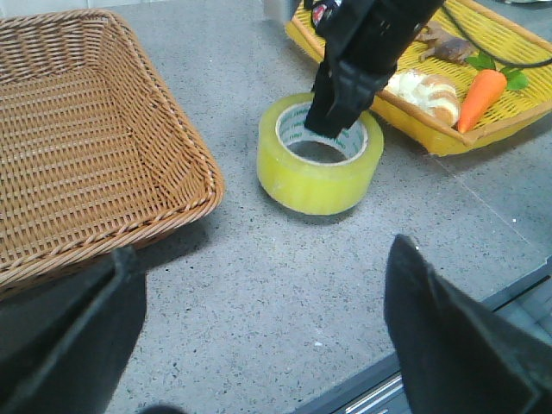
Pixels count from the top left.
**Question:** Please determine how far apart the spot at pixel [79, 92] and the spot at pixel [508, 361] are.
[a] 196.4 centimeters
[b] 50.1 centimeters
[c] 388.9 centimeters
[d] 99.2 centimeters
**Answer:** b

**Question:** Please determine how far apart the spot at pixel [226, 101] and the spot at pixel [134, 26] are.
[a] 31.6 centimeters
[b] 22.4 centimeters
**Answer:** b

**Question:** Please determine how far apart the spot at pixel [167, 335] and the spot at pixel [210, 67] are.
[a] 26.3 centimeters
[b] 37.6 centimeters
**Answer:** b

**Question:** checking depth order, the spot at pixel [167, 335] or the spot at pixel [226, 101] nearer the camera?
[a] the spot at pixel [226, 101]
[b] the spot at pixel [167, 335]
**Answer:** b

**Question:** Give me the range from the camera to the spot at pixel [164, 183].
[a] 11.2 centimeters
[b] 20.8 centimeters
[c] 38.6 centimeters
**Answer:** c

**Question:** does the camera sit more than 30 centimeters from the spot at pixel [134, 26]
[a] Yes
[b] No
**Answer:** a

